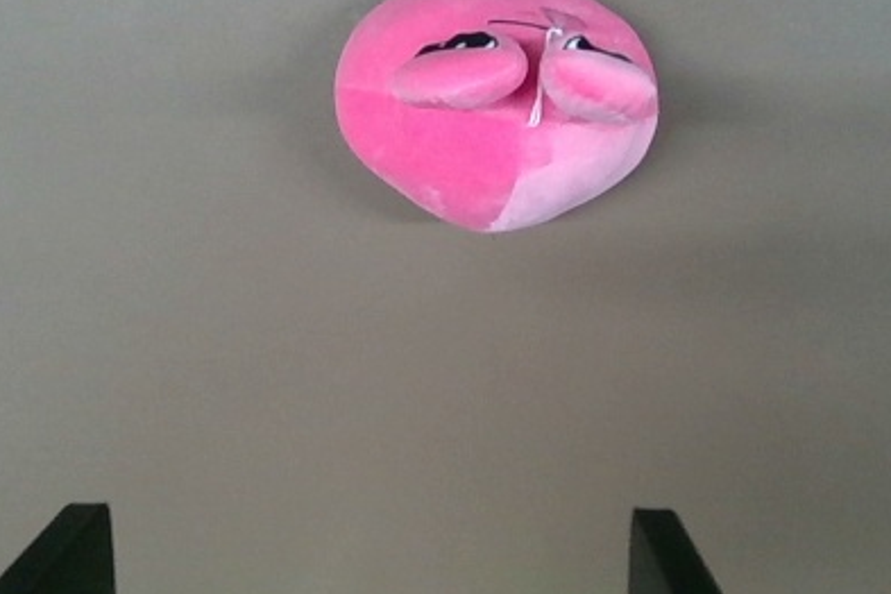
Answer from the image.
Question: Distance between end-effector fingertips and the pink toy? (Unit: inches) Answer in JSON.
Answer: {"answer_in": 10.2}

